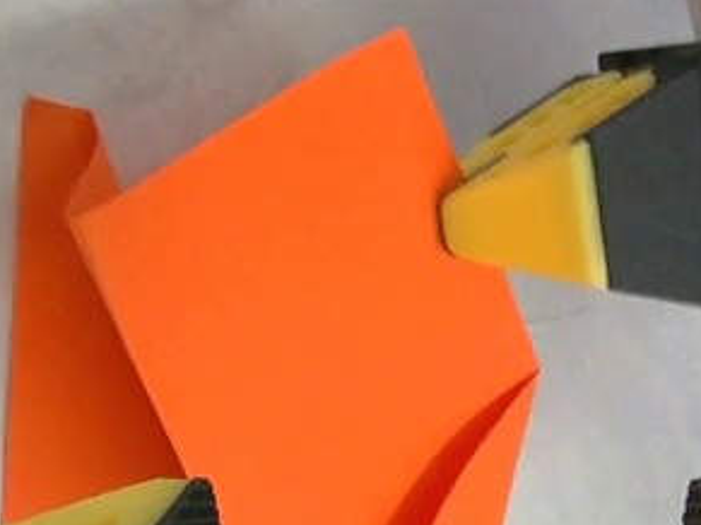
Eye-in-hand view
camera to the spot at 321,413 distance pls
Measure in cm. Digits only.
20.3
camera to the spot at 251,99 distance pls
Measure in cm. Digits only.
25.9
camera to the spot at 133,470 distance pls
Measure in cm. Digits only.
21.9
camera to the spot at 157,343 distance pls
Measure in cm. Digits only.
17.9
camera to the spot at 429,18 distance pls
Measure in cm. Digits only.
31.3
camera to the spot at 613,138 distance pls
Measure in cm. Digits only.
20.5
